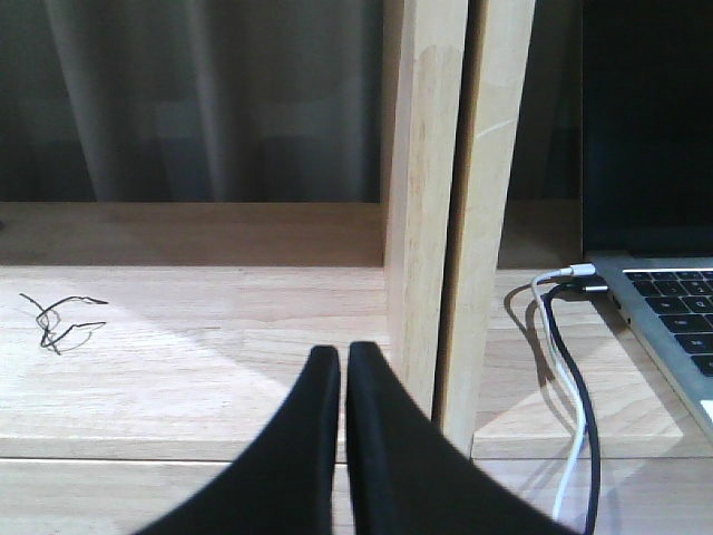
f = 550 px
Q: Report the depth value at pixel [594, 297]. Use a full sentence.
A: Pixel [594, 297] is at a depth of 40.9 centimetres.
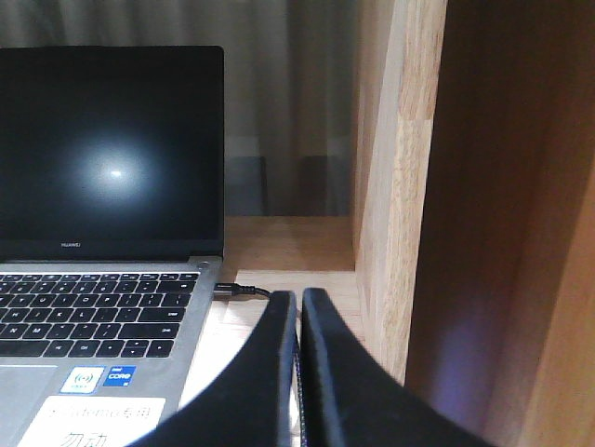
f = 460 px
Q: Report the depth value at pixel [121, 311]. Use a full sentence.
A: Pixel [121, 311] is at a depth of 39.6 centimetres.
